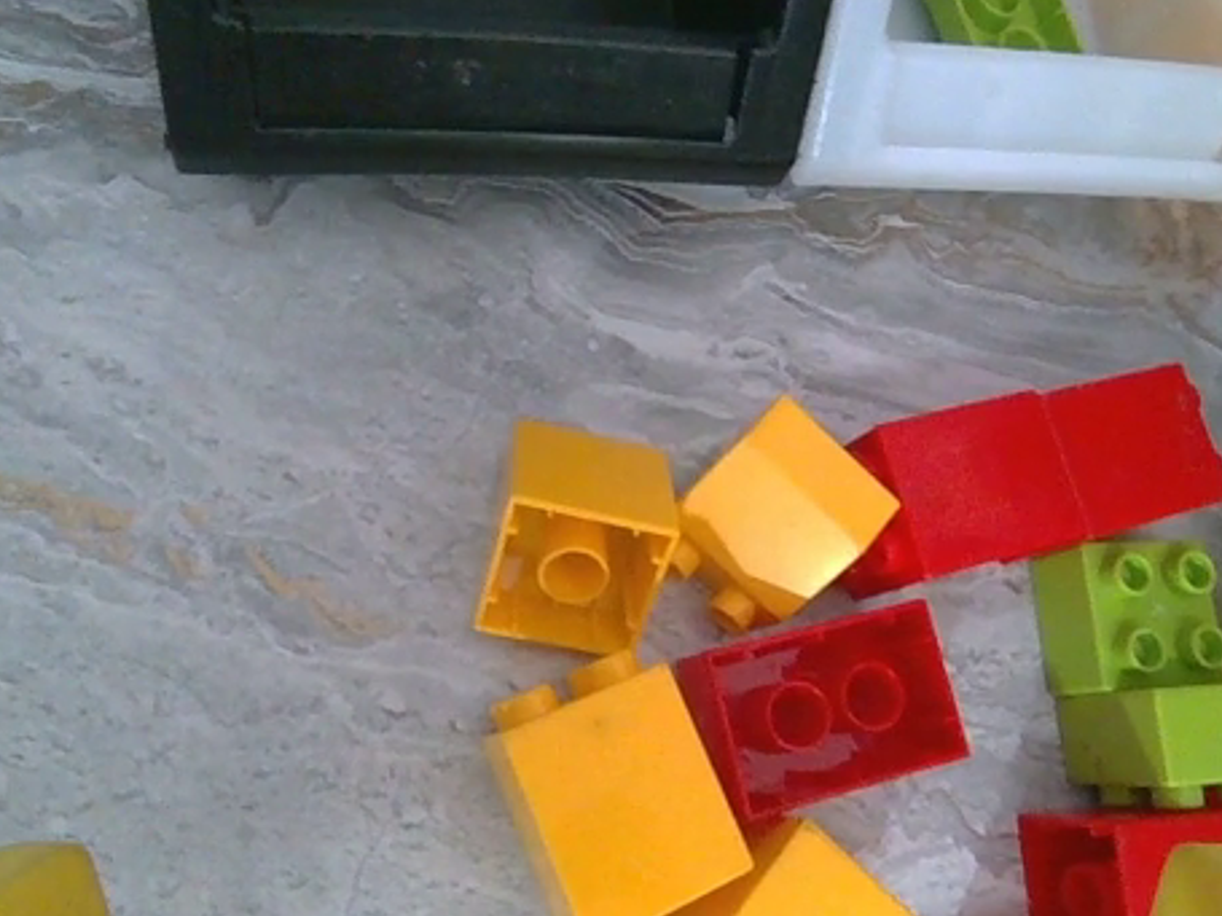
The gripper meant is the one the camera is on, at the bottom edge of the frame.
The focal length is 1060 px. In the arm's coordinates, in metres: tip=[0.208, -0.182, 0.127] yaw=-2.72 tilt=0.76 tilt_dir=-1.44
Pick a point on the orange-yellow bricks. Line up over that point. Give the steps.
Orange-yellow bricks: pixel (613, 804)
Where the gripper would land: (469, 851)
Gap right in the image ~ 0.020 m
Gap up in the image ~ 0.008 m
Image right, in the arm's axes = (cos(yaw), sin(yaw)) = (cos(-2.72), sin(-2.72)) = (-0.912, -0.409)
Image up, in the arm's axes = (-sin(yaw), cos(yaw)) = (0.409, -0.912)
Move = gap right * image right + gap up * image up = 0.020 * (-0.912, -0.409) + 0.008 * (0.409, -0.912) = (-0.015, -0.015) m
New position = tip + move = (0.208, -0.182) + (-0.015, -0.015) = (0.193, -0.197) m
Length of the move = sqrt((-0.015)**2 + (-0.015)**2) = 0.021 m
Already lined up (within 0.02 m)? 0.021 >= 0.02, so no
